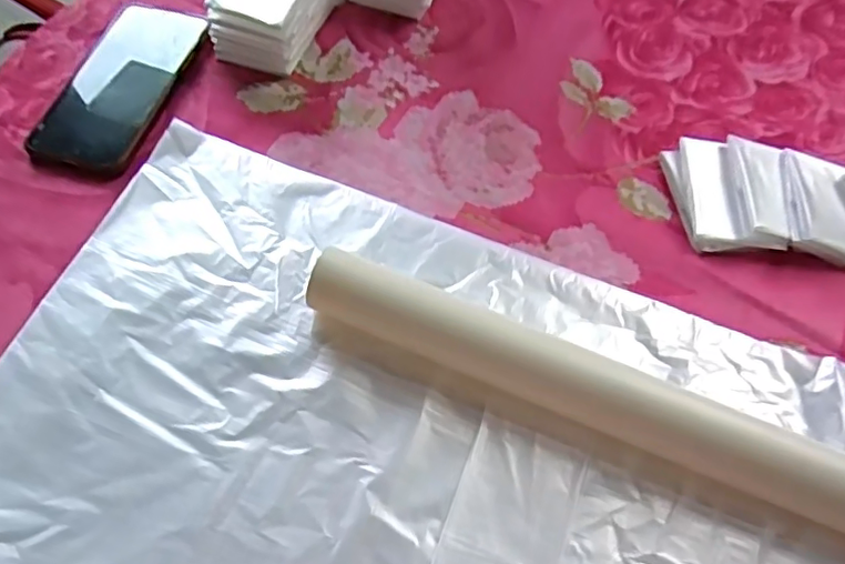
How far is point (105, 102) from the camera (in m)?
0.458
